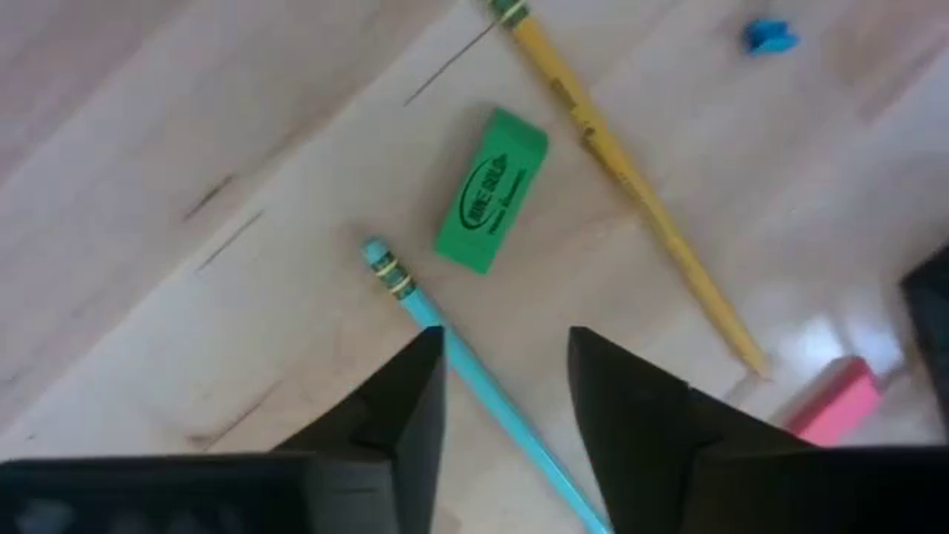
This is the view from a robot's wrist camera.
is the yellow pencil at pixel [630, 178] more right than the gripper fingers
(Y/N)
Y.
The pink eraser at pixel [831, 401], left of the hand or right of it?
right
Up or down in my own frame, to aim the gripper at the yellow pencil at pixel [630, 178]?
up
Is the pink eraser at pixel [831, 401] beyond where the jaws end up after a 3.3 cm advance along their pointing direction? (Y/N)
Y.
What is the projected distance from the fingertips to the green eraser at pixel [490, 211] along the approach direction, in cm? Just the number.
5.3
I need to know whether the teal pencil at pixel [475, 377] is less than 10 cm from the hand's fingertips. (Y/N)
Y.
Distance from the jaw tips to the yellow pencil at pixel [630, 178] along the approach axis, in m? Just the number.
0.068
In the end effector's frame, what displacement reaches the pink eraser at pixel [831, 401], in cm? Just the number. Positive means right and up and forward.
(14.3, -7.1, 7.5)
